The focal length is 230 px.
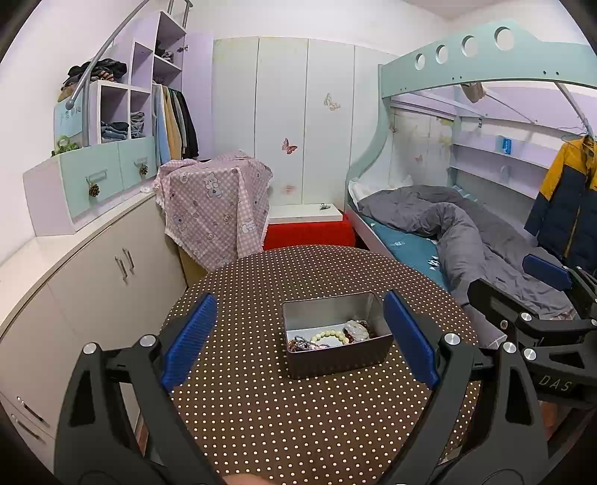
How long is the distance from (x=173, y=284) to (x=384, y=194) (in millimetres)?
1575

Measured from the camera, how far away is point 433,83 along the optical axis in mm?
931

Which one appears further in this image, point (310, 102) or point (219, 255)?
point (310, 102)

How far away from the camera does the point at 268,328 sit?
0.353 meters

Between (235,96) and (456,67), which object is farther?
(235,96)

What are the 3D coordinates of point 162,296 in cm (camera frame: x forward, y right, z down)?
(101.1, -70.7, 33.8)

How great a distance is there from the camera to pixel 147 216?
3.047 ft

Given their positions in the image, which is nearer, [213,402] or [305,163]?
[213,402]

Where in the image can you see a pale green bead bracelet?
(330, 333)

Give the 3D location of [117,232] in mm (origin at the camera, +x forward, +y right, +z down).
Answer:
(687, -701, 7)

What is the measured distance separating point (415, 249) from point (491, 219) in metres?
0.612

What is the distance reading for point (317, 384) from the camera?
0.257 metres

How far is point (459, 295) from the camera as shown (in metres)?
0.678

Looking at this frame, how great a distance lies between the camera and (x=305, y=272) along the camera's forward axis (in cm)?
50.3

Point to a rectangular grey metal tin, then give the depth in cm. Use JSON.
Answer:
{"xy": [336, 358], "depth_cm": 25.2}

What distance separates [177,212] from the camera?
1.120 m

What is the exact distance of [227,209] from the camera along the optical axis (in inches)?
44.72

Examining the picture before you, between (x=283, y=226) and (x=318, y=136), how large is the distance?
2.537ft

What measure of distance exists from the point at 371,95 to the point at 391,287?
1.743 m
